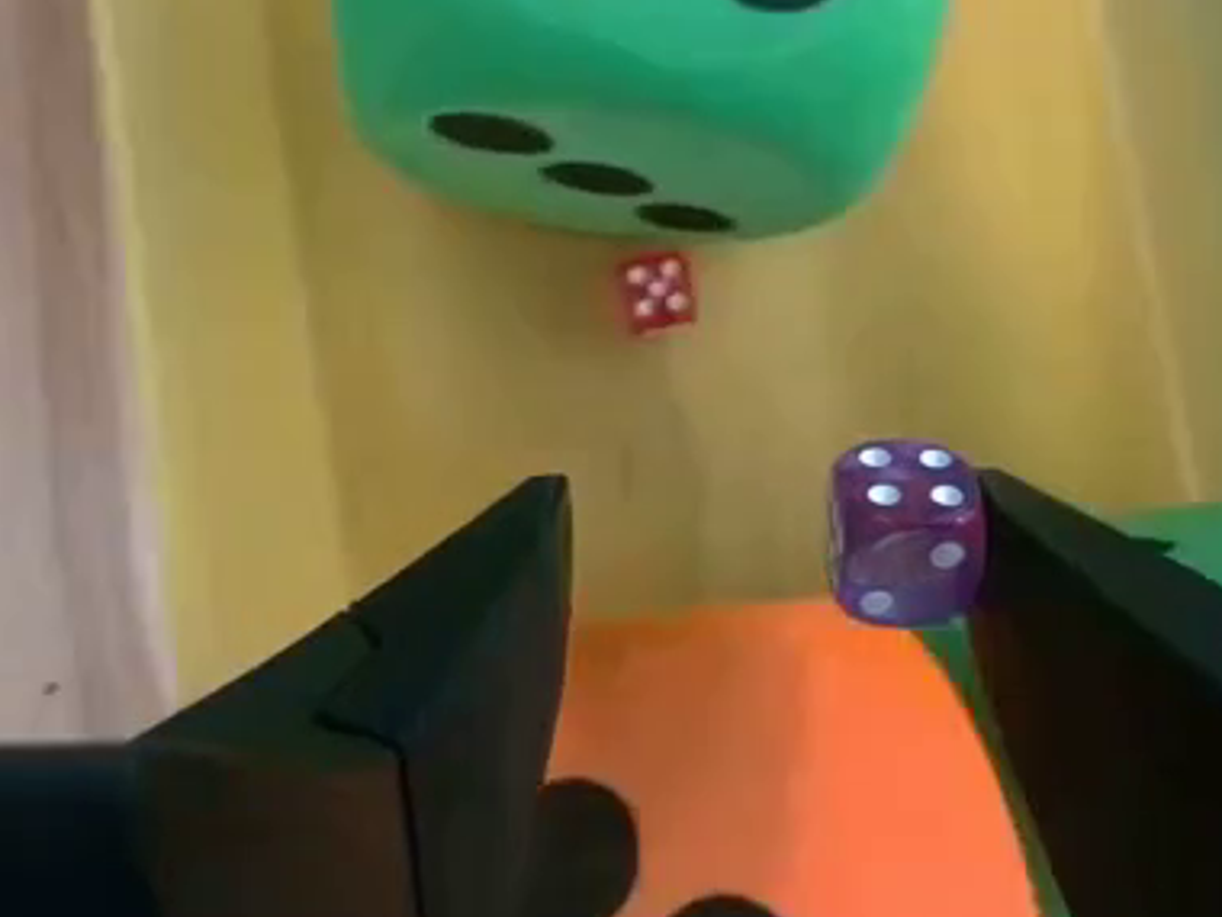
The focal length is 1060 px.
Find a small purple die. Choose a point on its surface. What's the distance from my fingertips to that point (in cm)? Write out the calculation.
Where the fingertips would meet: at (791, 538), depth ≈ 10.9 cm
Small purple die: at (902, 529), depth ≈ 9.4 cm
Forward = object depth - fingertip depth = 9.4 - 10.9 = -1.5 cm
Right of the fingertips ≈ 0.8 cm
Down from the fingertips ≈ -0.3 cm
Straight-line distance = √(forward² + right² + down²) = √((-1.5)² + 0.8² + (-0.3)²) = 1.7 cm
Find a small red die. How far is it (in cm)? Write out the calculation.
Pixel: (657, 291)
Edge pixels: (647, 251), (667, 329)
Size in the image = √((667 - 647)² + (329 - 251)²) = 81 px
Physical size ≈ 1.5 cm
Depth = focal length · physical size / size in the image = 1060 · 1.5 / 81 = 19.6 cm
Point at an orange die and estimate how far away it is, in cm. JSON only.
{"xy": [770, 780], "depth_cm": 11.3}
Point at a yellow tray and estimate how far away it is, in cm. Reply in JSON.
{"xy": [146, 333], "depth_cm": 18.9}
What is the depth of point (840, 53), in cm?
12.9
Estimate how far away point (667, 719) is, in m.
0.114
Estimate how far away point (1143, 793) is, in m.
0.072
